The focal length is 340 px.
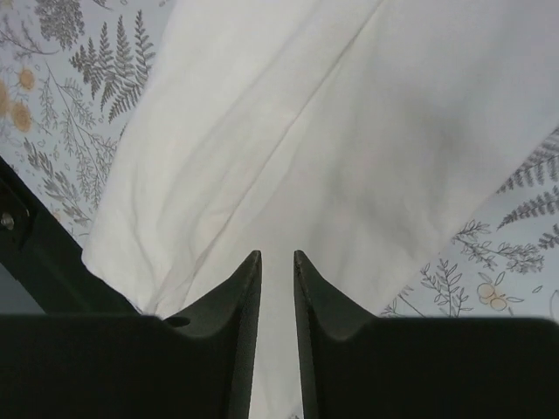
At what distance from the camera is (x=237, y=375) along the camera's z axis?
0.255 feet

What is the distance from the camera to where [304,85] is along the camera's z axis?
0.707ft

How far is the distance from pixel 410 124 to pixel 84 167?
28.3cm

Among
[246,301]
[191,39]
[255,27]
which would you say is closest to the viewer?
[246,301]

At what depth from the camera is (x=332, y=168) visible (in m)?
0.22

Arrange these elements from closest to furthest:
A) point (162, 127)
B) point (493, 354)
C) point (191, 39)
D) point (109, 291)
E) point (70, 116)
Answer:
point (493, 354)
point (191, 39)
point (162, 127)
point (70, 116)
point (109, 291)

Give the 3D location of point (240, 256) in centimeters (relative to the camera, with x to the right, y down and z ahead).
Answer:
(-3.1, 3.3, 26.8)

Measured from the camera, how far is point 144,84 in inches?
10.46

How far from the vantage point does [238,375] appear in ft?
0.27

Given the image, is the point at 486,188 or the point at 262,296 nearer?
the point at 486,188

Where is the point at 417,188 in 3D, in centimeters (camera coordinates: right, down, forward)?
(8.2, -1.5, 20.3)

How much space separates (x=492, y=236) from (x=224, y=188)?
178 mm

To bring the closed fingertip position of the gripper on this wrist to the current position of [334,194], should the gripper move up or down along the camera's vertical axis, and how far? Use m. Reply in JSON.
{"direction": "up", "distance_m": 0.032}

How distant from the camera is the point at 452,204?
198 millimetres

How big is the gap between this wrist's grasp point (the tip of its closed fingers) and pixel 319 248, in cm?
9.5

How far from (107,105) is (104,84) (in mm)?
17

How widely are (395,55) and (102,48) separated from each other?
0.23m

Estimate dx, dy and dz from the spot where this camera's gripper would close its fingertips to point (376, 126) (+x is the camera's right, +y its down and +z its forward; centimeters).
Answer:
(5.9, -7.1, 5.5)

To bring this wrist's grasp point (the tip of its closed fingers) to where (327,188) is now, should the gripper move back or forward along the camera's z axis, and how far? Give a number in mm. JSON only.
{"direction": "forward", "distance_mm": 77}

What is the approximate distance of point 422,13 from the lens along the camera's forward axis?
0.18 meters

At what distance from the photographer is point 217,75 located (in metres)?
0.24

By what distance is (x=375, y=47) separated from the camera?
0.636ft

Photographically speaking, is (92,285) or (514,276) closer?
(514,276)

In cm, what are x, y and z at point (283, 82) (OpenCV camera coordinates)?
(0.2, -8.4, 22.0)

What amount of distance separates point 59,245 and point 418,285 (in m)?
0.35

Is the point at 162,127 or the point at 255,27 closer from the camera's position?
the point at 255,27
